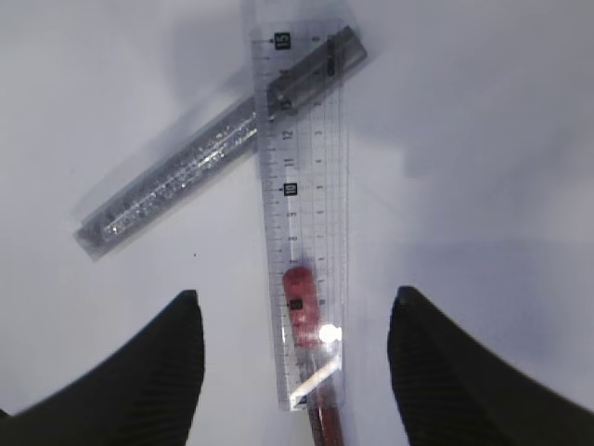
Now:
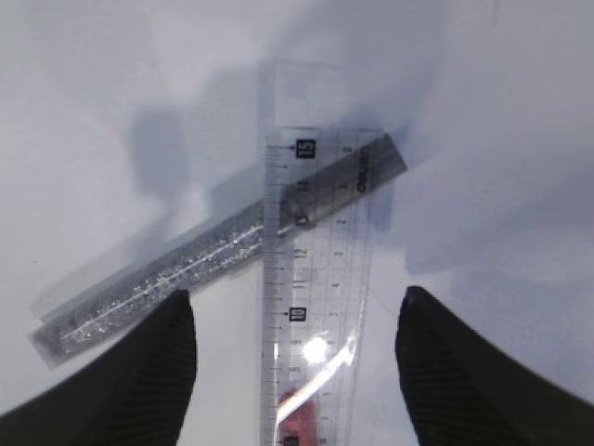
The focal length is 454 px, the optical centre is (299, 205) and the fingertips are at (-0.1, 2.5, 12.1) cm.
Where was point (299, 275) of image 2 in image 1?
[288, 154]
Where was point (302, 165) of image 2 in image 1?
[281, 56]
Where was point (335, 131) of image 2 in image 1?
[305, 23]
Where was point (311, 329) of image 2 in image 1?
[303, 201]
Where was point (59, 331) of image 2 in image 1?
[100, 224]
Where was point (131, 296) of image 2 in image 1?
[156, 187]
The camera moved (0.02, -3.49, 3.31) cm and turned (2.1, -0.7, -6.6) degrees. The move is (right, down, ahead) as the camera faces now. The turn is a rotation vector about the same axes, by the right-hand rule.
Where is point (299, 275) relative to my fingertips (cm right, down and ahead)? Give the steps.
In image 1: (288, 154)
Lens distortion: small
Corrected for the turn = (288, 154) rotated by (-2.1, 0.7, 6.6) degrees = (299, 170)
Disparity in y = 170 - 275 = -105 px
Pixels from centre = 170 - 205 = -35 px
Depth = (focal length · move down - pixels from centre · move ahead) / disparity = (454 · (-3.49) - (-35) · 3.31) / (-105) = (-1584.46 - (-115.85)) / (-105) = -1468.61 / (-105) = 14.0 cm
Right of the camera = (x - centre x) · depth / focal length = (299 - 299) · 14.0 / 454 = 0.0 cm
Down from the camera = (y - centre y) · depth / focal length = (275 - 205) · 14.0 / 454 = 2.2 cm
Offset = (right, down, depth) - fingertips = (0.0, 2.2, 14.0) - (-0.1, 2.5, 12.1) = (0.1, -0.3, 1.9) cm
Between the fingers? no
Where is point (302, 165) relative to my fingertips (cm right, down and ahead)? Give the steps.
In image 1: (281, 56)
Lens distortion: small
Corrected for the turn = (281, 56) rotated by (-2.1, 0.7, 6.6) degrees = (303, 73)
Disparity in y = 73 - 165 = -92 px
Pixels from centre = 73 - 205 = -132 px
Depth = (focal length · move down - pixels from centre · move ahead) / disparity = (454 · (-3.49) - (-132) · 3.31) / (-92) = (-1584.46 - (-436.92)) / (-92) = -1147.54 / (-92) = 12.5 cm
Right of the camera = (x - centre x) · depth / focal length = (302 - 299) · 12.5 / 454 = 0.1 cm
Down from the camera = (y - centre y) · depth / focal length = (165 - 205) · 12.5 / 454 = -1.1 cm
Offset = (right, down, depth) - fingertips = (0.1, -1.1, 12.5) - (-0.1, 2.5, 12.1) = (0.2, -3.6, 0.4) cm
Between the fingers? no
